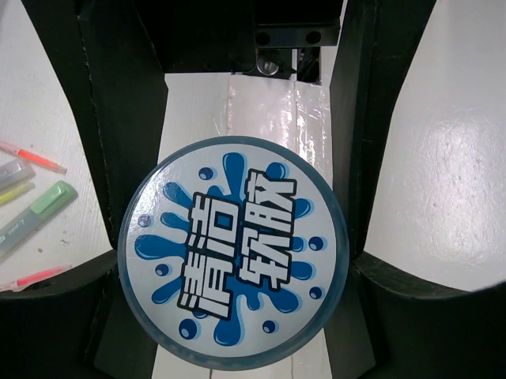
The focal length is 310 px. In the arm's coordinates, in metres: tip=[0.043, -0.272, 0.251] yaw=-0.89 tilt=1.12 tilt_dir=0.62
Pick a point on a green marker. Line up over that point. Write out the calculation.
Green marker: pixel (58, 197)
Where the gripper would land: (243, 227)
Error right in the picture ≈ -0.198 m
Error up in the picture ≈ 0.060 m
Picture right, in the arm's axes = (cos(yaw), sin(yaw)) = (cos(-0.89), sin(-0.89)) = (0.629, -0.777)
Picture up, in the arm's axes = (-sin(yaw), cos(yaw)) = (0.777, 0.629)
Move = error right · picture right + error up · picture up = -0.198 · (0.629, -0.777) + 0.060 · (0.777, 0.629) = (-0.078, 0.192) m
Goal = tip + move = (0.043, -0.272) + (-0.078, 0.192) = (-0.035, -0.080) m
Distance to move = √((-0.078)² + 0.192²) = 0.207 m
Lined up to begin with (within 0.02 m)? 0.207 ≥ 0.02, so no
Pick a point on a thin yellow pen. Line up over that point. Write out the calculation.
Thin yellow pen: pixel (5, 197)
Where the gripper would land: (243, 227)
Error right in the picture ≈ -0.260 m
Error up in the picture ≈ 0.060 m
Picture right, in the arm's axes = (cos(yaw), sin(yaw)) = (cos(-0.89), sin(-0.89)) = (0.629, -0.777)
Picture up, in the arm's axes = (-sin(yaw), cos(yaw)) = (0.777, 0.629)
Move = error right · picture right + error up · picture up = -0.260 · (0.629, -0.777) + 0.060 · (0.777, 0.629) = (-0.117, 0.240) m
Goal = tip + move = (0.043, -0.272) + (-0.117, 0.240) = (-0.074, -0.032) m
Distance to move = √((-0.117)² + 0.240²) = 0.267 m
Lined up to begin with (within 0.02 m)? 0.267 ≥ 0.02, so no
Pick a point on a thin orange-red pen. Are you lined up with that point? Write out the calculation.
Thin orange-red pen: pixel (8, 148)
Where the gripper would land: (243, 227)
Error right in the picture ≈ -0.265 m
Error up in the picture ≈ 0.119 m
Picture right, in the arm's axes = (cos(yaw), sin(yaw)) = (cos(-0.89), sin(-0.89)) = (0.629, -0.777)
Picture up, in the arm's axes = (-sin(yaw), cos(yaw)) = (0.777, 0.629)
Move = error right · picture right + error up · picture up = -0.265 · (0.629, -0.777) + 0.119 · (0.777, 0.629) = (-0.074, 0.281) m
Goal = tip + move = (0.043, -0.272) + (-0.074, 0.281) = (-0.031, 0.009) m
Distance to move = √((-0.074)² + 0.281²) = 0.291 m
Lined up (within 0.02 m)? 0.291 ≥ 0.02, so no
